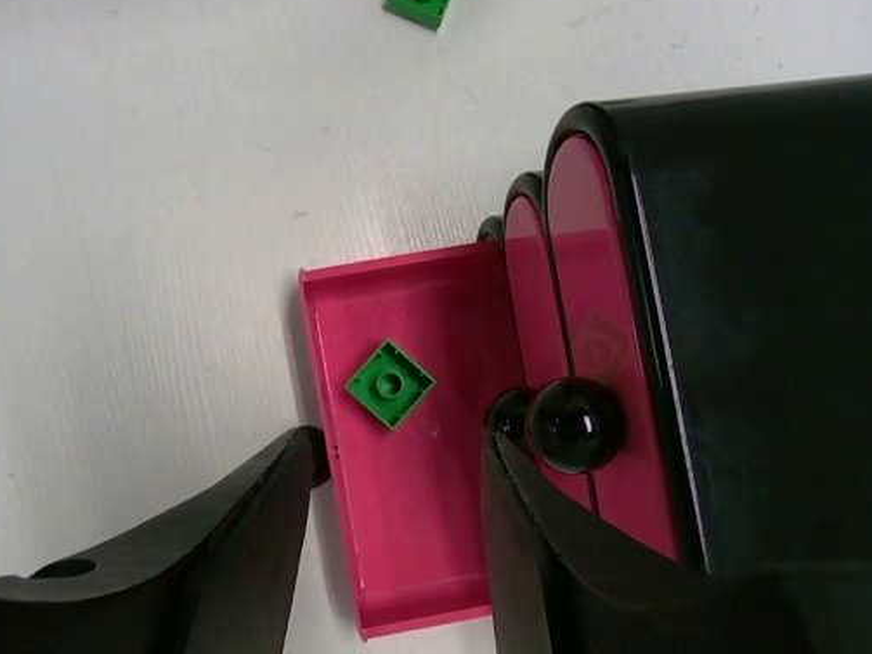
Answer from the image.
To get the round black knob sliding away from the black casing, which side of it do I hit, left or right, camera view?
Right.

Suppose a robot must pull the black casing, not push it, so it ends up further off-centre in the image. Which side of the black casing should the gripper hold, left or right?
Right.

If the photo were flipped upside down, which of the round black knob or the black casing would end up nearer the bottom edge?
The black casing.

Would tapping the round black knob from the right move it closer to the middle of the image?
Yes.

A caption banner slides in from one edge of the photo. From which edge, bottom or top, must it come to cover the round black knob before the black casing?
Bottom.

